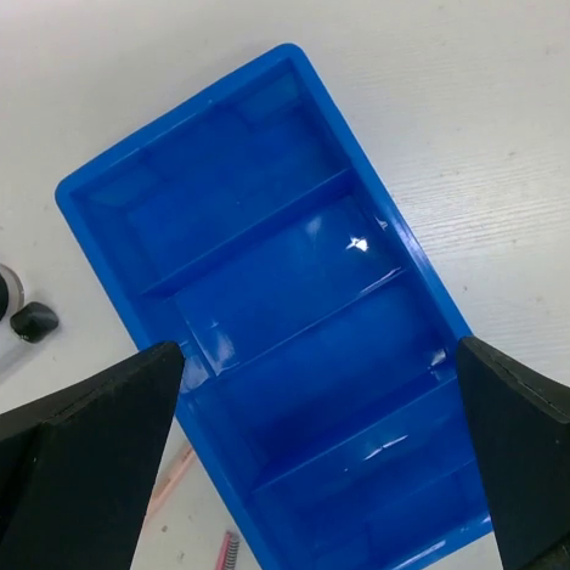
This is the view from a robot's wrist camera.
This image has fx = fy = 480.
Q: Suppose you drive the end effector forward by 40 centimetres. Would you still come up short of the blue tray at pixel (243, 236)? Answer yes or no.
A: no
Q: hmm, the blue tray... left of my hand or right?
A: left
